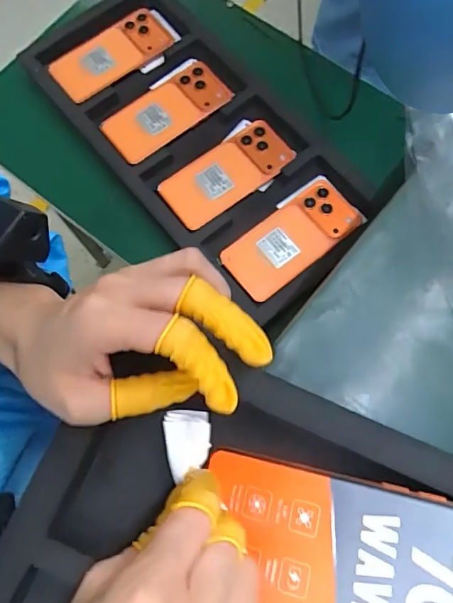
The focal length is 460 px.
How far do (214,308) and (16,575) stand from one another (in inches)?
6.54

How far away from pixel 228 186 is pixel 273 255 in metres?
0.104

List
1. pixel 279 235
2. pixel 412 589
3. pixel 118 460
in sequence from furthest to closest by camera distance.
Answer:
pixel 279 235
pixel 118 460
pixel 412 589

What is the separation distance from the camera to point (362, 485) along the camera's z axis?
0.761 ft

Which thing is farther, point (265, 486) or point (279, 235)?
point (279, 235)

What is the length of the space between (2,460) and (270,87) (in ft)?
1.674

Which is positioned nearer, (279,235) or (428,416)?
(428,416)

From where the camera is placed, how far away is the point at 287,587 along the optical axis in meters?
0.224

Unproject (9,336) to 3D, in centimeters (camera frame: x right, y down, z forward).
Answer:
(-11.9, 1.9, 25.4)

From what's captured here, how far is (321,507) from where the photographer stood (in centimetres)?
23.2

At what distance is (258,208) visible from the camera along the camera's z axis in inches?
21.80

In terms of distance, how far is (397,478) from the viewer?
0.763ft

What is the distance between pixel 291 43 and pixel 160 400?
0.556 metres

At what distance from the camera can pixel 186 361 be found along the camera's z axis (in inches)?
8.27

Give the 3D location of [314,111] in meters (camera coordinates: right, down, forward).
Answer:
(0.109, -0.235, 0.572)

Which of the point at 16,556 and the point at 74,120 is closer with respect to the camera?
the point at 16,556

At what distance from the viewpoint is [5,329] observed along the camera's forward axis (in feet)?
0.835

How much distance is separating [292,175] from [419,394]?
34.5cm

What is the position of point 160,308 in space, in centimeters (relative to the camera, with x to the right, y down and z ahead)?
(-3.1, 0.3, 21.7)

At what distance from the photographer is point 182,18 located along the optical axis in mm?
613

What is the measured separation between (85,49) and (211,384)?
56.6 cm

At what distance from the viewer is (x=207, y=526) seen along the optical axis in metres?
0.196

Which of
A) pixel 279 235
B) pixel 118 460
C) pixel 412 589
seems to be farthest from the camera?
pixel 279 235
